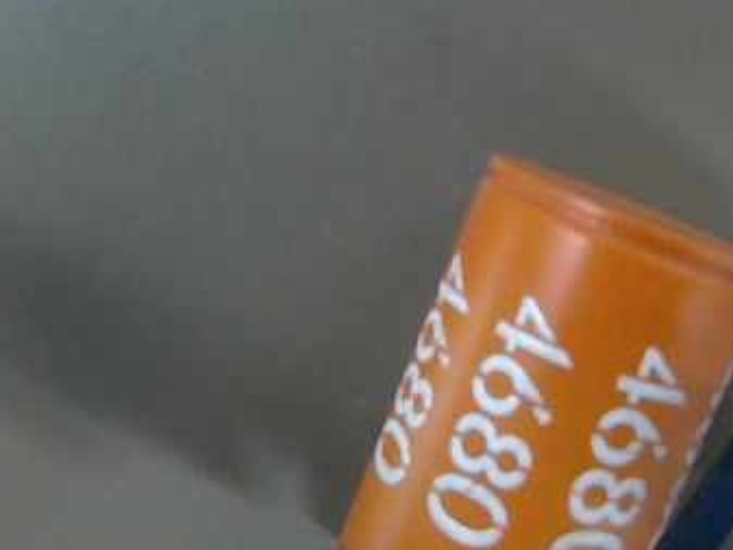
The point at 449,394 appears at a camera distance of 0.155 m.
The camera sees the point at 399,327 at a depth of 0.186 m.
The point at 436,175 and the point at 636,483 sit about 0.064 m from each other.
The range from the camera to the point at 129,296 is 0.192 m.
